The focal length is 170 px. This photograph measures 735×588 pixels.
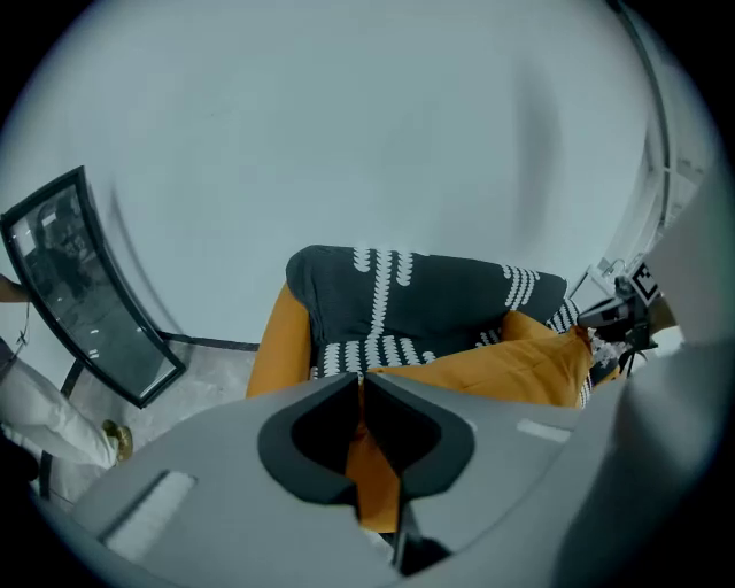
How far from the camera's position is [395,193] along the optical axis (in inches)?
16.97

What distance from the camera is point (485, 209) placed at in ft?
1.55

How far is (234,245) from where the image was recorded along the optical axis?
0.46m

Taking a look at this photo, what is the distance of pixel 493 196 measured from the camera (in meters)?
0.44

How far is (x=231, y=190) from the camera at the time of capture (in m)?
0.36

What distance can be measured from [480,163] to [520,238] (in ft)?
1.21

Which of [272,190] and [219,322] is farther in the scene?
[219,322]

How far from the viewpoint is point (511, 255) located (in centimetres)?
59.0

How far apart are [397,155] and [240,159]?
40.5cm

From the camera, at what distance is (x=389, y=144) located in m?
0.35

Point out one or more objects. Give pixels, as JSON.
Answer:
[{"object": "cushion", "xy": [505, 369]}]

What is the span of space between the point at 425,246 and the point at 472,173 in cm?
26.8

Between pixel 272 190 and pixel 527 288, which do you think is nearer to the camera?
pixel 272 190

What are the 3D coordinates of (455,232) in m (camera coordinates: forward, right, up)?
(0.517, 0.297, 0.214)

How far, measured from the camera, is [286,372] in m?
0.33

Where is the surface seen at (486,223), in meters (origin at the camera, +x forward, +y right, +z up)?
(0.502, 0.417, 0.256)

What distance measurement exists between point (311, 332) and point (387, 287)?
0.903 feet

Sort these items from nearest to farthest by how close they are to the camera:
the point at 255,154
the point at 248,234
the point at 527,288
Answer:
the point at 255,154
the point at 248,234
the point at 527,288
